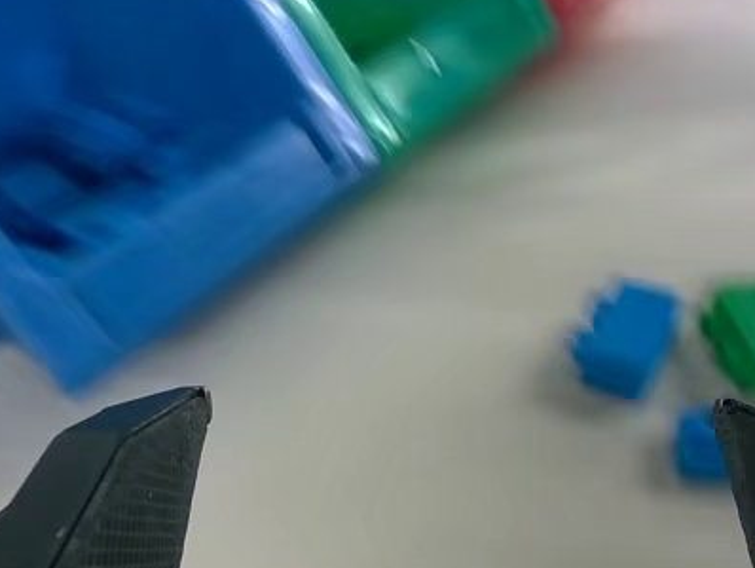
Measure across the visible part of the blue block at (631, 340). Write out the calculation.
Real size ≈ 2.3 cm
Edge pixels: (593, 320), (665, 359)
Size in the image = sqrt((665 - 593)^2 + (359 - 320)^2) = 82 px
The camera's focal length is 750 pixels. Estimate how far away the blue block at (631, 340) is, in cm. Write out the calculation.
Depth = focal length * real size / size in the image = 750 * 2.3 / 82 = 21.0 cm
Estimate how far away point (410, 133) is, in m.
0.26
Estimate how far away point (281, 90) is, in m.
0.24
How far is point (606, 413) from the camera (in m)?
0.20
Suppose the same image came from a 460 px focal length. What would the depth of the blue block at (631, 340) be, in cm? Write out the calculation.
Depth = focal length * real size / size in the image = 460 * 2.3 / 82 = 12.9 cm
